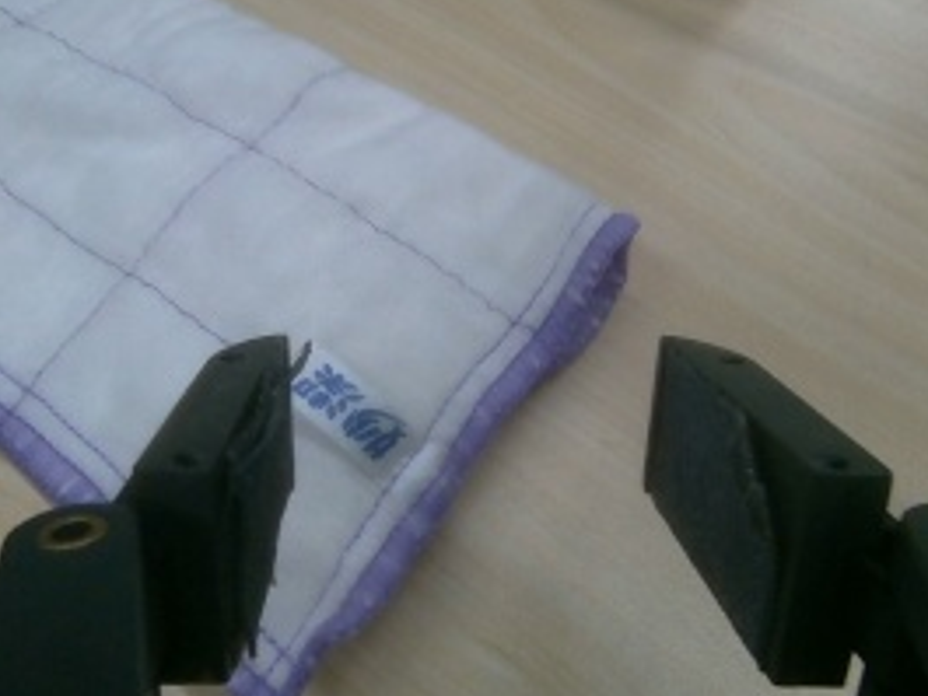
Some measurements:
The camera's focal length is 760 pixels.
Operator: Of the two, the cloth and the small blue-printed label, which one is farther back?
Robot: The cloth
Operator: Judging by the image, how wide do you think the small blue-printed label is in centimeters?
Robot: 1.3 cm
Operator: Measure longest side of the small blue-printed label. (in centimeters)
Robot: 2.7 cm
